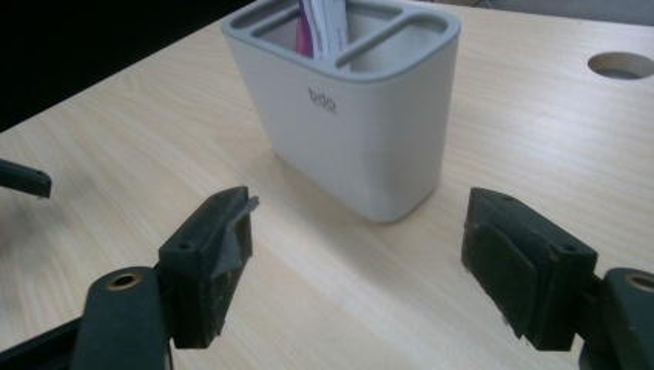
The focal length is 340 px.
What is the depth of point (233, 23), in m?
0.223
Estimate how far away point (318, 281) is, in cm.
20.8
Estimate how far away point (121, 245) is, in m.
0.257
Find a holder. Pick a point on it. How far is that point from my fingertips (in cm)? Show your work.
Where the fingertips would meet: at (352, 204), depth ≈ 11.2 cm
Holder: at (355, 116), depth ≈ 16.6 cm
Ahead = object depth − fingertip depth = 16.6 − 11.2 = 5.4 cm
Right of the fingertips ≈ 0.6 cm
Down from the fingertips ≈ -4.0 cm
Distance = √(ahead² + right² + down²) = √(5.4² + 0.6² + (-4.0)²) = 6.7 cm
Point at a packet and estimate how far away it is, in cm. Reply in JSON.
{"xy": [323, 23], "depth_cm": 20.4}
